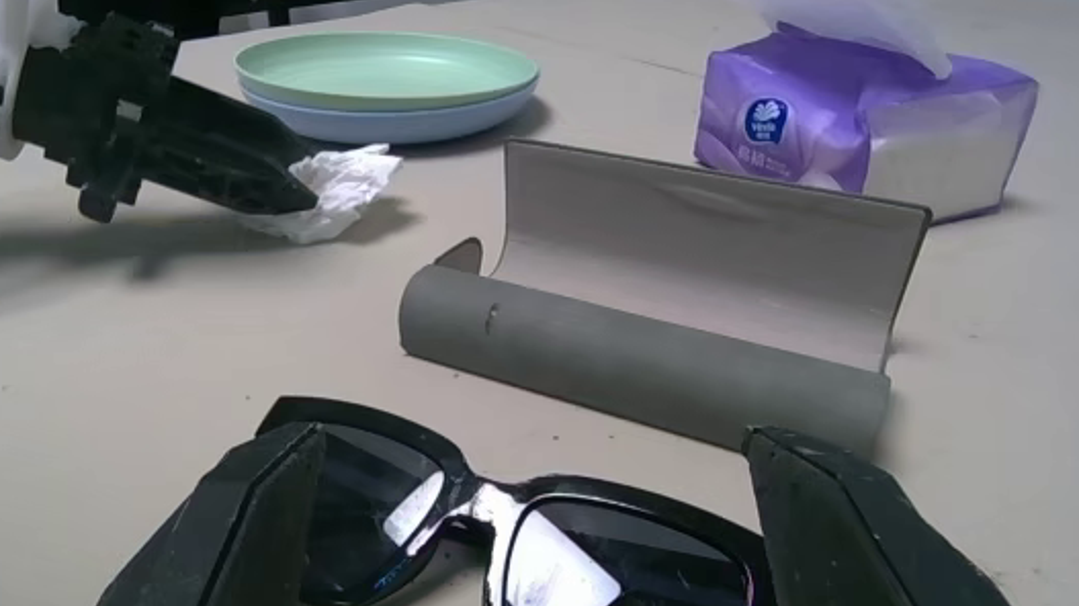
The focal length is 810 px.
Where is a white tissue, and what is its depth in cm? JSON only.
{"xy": [349, 181], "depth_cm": 35.8}
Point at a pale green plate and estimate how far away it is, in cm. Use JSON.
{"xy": [330, 70], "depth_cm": 54.5}
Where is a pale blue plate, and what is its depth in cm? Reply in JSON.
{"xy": [449, 121], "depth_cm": 44.2}
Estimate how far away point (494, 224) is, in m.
0.371
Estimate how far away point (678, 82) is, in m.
0.585
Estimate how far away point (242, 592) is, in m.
0.091
